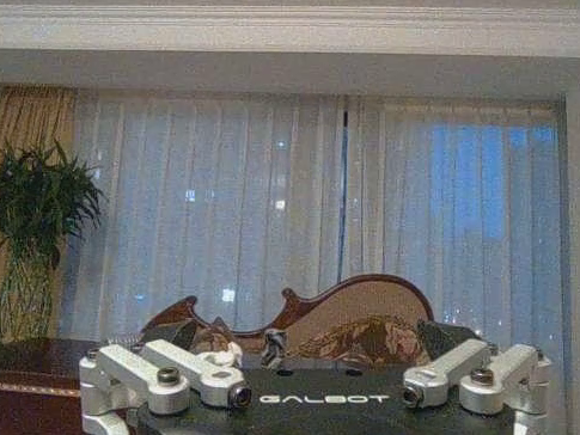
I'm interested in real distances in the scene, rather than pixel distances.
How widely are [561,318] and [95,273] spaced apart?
10.796 ft

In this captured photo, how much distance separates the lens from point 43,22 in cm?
275.1

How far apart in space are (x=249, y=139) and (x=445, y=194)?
1.477 m

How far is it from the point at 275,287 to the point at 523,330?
1.704 meters

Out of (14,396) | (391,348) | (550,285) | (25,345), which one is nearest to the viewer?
(14,396)

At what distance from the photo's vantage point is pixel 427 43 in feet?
8.244

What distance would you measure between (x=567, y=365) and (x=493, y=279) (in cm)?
71.6

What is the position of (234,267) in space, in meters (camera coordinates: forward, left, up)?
(3.400, 0.399, -0.361)

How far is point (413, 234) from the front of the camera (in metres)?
3.323

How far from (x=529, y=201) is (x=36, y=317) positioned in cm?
332.1

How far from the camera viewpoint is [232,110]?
352.2 centimetres

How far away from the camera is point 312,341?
242.3 cm

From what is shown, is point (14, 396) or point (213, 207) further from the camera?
point (213, 207)

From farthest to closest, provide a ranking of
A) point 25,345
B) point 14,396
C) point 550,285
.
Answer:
1. point 550,285
2. point 25,345
3. point 14,396

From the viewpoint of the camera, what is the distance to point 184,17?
2662 millimetres

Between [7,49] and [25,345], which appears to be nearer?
[25,345]

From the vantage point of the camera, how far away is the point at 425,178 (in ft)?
11.088

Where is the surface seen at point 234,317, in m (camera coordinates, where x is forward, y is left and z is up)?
(3.343, 0.393, -0.715)

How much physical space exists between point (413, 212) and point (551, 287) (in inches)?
41.31

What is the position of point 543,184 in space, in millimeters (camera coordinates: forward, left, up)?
(3292, -1782, 231)

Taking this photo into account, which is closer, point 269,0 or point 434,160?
point 269,0

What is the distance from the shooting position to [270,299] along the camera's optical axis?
3.348 metres

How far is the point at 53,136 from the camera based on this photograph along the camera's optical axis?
3.449 m
